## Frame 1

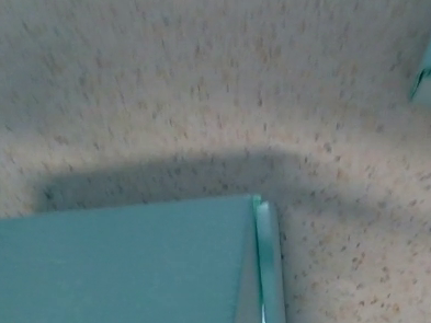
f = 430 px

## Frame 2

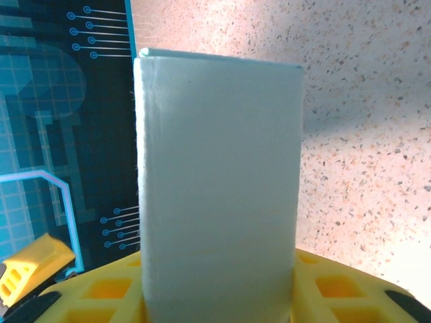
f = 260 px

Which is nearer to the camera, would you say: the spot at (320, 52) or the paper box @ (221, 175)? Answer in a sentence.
Measured from the camera, the closer of the spot at (320, 52) and the paper box @ (221, 175) is the paper box @ (221, 175).
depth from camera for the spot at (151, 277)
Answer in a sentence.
The camera sees the spot at (151, 277) at a depth of 62 mm.
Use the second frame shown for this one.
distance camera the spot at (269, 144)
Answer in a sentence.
Relative to the camera, the spot at (269, 144) sits at a depth of 64 mm.
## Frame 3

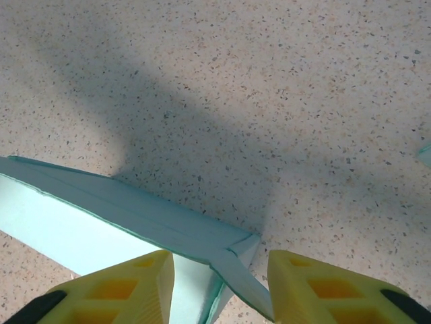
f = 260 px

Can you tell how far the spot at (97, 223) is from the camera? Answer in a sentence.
The range from the camera to the spot at (97, 223) is 128 mm.
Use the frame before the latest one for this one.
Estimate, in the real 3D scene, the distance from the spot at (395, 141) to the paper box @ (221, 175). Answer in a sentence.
The vector from the spot at (395, 141) to the paper box @ (221, 175) has a length of 148 mm.
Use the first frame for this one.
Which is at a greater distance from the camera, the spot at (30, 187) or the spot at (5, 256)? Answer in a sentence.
Of the spot at (30, 187) and the spot at (5, 256), the more remote from the camera is the spot at (30, 187).
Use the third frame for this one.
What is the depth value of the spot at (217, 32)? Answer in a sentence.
From where the picture was taken, the spot at (217, 32) is about 263 mm away.
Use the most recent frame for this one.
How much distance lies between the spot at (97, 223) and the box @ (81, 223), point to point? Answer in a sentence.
distance from the spot at (97, 223) to the box @ (81, 223) is roughly 11 mm
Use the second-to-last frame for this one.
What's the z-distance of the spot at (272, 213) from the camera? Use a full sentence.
The distance from the camera to the spot at (272, 213) comes out to 67 mm.
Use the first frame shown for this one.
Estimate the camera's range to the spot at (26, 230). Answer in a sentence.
The z-distance from the camera to the spot at (26, 230) is 212 mm.
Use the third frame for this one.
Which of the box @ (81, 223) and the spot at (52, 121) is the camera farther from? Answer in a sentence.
Between the box @ (81, 223) and the spot at (52, 121), the more distant from the lens is the spot at (52, 121).
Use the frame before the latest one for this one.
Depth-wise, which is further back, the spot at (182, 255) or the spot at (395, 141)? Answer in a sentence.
Of the spot at (182, 255) and the spot at (395, 141), the more remote from the camera is the spot at (395, 141).
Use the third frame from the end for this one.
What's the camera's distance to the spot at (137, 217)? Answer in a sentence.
Measured from the camera, the spot at (137, 217) is 199 mm away.
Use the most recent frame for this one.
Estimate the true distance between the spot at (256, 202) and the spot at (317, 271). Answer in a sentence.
A straight line from the spot at (256, 202) to the spot at (317, 271) would be 147 mm long.
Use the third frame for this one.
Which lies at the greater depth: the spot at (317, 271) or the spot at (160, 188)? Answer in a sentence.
Out of the spot at (317, 271) and the spot at (160, 188), the one further from the camera is the spot at (160, 188).
